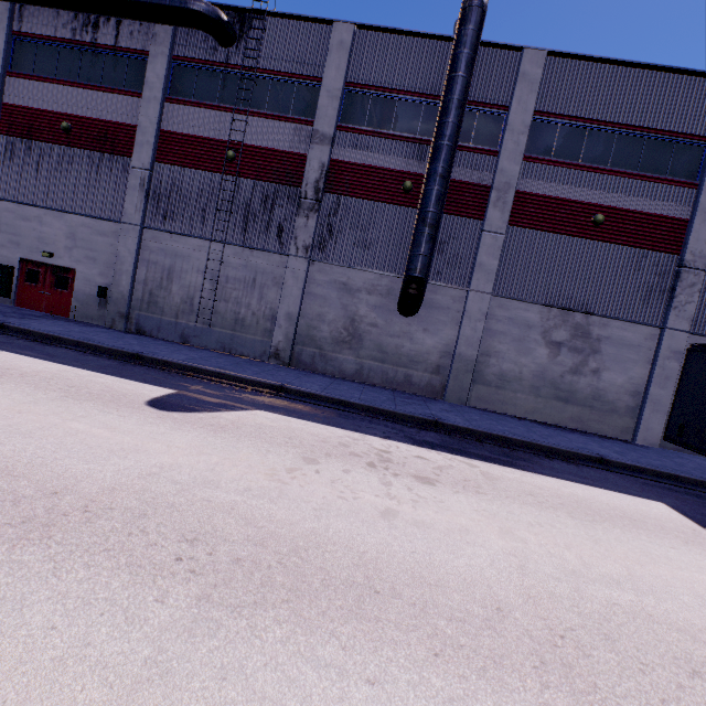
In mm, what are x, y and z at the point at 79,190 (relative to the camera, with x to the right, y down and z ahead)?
(-12834, -7649, 16594)

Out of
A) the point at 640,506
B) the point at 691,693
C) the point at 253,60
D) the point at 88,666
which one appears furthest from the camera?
the point at 253,60

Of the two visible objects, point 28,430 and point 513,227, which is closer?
point 28,430

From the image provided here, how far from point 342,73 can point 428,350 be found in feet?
40.8

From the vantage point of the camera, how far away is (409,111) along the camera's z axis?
50.0 feet

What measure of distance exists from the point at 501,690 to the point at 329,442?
17.1 ft

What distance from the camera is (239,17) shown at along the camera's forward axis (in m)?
15.6

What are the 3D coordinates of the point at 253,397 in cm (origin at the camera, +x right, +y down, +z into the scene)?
(-287, 129, 1016)

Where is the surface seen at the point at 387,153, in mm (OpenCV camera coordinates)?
(1505, -8624, 15289)

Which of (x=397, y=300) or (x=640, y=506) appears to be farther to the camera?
(x=397, y=300)

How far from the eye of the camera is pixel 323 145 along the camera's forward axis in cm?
1530

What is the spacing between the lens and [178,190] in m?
16.2

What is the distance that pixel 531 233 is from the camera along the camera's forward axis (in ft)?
48.9

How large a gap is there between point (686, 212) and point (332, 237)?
14.5m

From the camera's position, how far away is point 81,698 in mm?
2113

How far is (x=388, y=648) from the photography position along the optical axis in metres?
2.89

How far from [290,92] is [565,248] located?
13.7 metres

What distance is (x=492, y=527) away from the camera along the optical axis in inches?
210

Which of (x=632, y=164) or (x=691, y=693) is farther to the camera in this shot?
(x=632, y=164)

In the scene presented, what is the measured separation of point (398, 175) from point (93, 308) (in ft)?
50.7

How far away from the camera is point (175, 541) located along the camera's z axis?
143 inches

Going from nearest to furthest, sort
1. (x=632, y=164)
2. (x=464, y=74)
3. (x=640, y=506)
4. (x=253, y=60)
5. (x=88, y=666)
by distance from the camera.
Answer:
(x=88, y=666)
(x=640, y=506)
(x=464, y=74)
(x=632, y=164)
(x=253, y=60)

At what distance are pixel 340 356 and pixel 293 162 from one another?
8.86 meters
